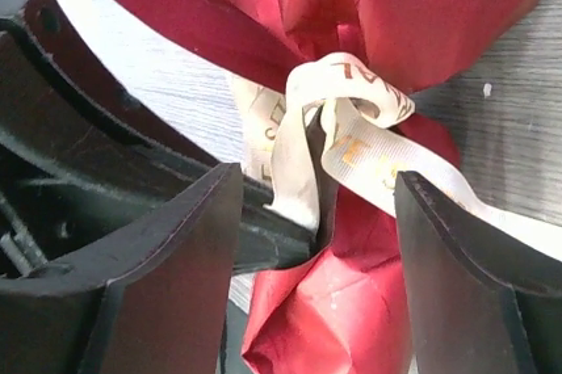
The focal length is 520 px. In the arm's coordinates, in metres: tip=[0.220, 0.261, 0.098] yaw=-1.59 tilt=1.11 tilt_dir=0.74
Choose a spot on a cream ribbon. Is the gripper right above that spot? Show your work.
Cream ribbon: pixel (359, 106)
Spot straight below the gripper: (424, 160)
Offset right in the picture ≈ -0.011 m
Offset up in the picture ≈ 0.019 m
Picture right, in the arm's axes = (cos(yaw), sin(yaw)) = (cos(-1.59), sin(-1.59)) = (-0.019, -1.000)
Picture up, in the arm's axes = (-sin(yaw), cos(yaw)) = (1.000, -0.019)
Move = offset right × picture right + offset up × picture up = -0.011 × (-0.019, -1.000) + 0.019 × (1.000, -0.019) = (0.019, 0.011) m
Target = tip + move = (0.220, 0.261) + (0.019, 0.011) = (0.239, 0.272) m
Distance to move = √(0.019² + 0.011²) = 0.022 m
Lined up (within 0.02 m)? 0.022 ≥ 0.02, so no
